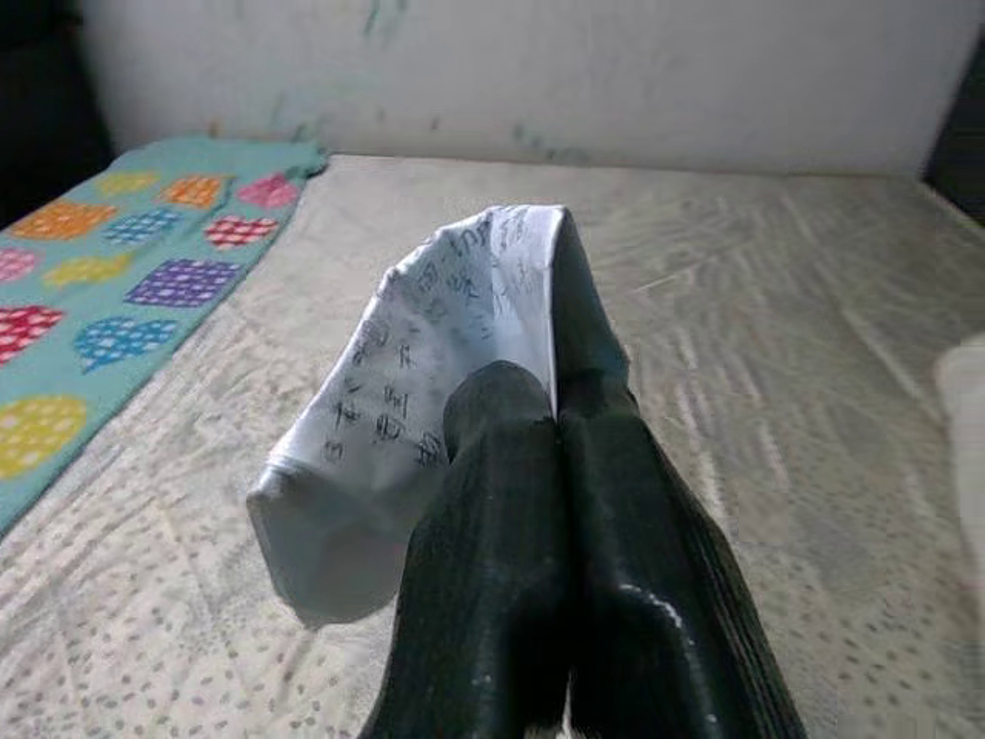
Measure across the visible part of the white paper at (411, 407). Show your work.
Physical span: about 6.9 cm
Opposite edges: (271, 577), (559, 230)
Span in the image = sqrt((559 - 271)^2 + (577 - 230)^2) = 451 px
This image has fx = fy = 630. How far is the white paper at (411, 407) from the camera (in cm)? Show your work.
Depth = focal length * physical span / span in the image = 630 * 6.9 / 451 = 9.6 cm
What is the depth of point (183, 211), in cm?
112.5
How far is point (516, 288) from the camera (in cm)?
11.1
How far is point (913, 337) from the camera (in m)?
0.832
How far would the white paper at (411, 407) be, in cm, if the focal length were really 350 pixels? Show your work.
Depth = focal length * physical span / span in the image = 350 * 6.9 / 451 = 5.4 cm
